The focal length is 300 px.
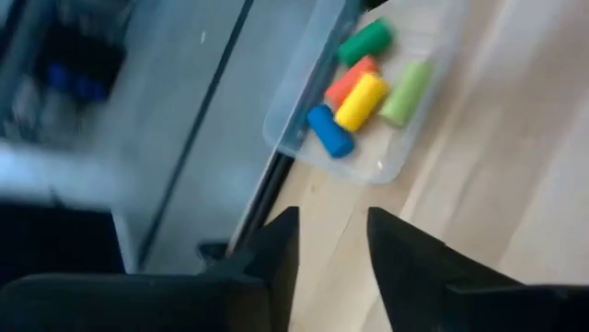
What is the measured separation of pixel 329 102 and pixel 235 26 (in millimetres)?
1728

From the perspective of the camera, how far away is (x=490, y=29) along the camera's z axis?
0.298 m

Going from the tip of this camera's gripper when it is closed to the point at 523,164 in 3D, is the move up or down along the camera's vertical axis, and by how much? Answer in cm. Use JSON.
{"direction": "up", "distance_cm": 2.3}

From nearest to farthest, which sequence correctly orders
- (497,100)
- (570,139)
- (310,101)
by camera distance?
(570,139)
(497,100)
(310,101)

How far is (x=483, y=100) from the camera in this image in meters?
0.289

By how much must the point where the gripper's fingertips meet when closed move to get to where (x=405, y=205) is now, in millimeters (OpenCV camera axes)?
(102, 18, 199)

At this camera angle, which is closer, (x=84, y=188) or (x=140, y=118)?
(x=140, y=118)

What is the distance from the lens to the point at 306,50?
0.321 meters

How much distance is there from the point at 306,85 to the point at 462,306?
0.320 m

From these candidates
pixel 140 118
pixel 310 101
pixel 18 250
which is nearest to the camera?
pixel 310 101

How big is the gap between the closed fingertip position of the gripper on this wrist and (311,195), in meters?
0.256

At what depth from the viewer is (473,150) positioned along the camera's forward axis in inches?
11.26

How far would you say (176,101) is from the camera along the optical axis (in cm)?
198.7

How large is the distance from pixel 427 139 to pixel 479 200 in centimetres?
7.7

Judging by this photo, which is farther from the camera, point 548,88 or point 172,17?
point 172,17

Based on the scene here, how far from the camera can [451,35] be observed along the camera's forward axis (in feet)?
1.034

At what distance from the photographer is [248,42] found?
174.3 centimetres

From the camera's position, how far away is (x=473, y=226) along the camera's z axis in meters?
0.275

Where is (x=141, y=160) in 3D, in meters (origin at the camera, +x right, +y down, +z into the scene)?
(-1.086, -0.057, 2.063)

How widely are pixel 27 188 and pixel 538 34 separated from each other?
12.957 feet

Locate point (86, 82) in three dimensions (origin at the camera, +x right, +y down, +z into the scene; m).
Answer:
(-1.750, -0.719, 2.453)

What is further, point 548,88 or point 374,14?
point 374,14

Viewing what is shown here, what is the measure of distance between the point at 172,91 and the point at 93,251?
1.122m

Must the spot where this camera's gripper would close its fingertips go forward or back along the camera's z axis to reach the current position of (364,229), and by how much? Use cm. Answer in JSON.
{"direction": "forward", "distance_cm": 21.5}

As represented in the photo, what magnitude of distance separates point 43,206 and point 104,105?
3.328 ft

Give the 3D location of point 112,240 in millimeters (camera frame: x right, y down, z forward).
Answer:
(-1211, 466, 1939)

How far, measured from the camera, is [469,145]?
11.36 inches
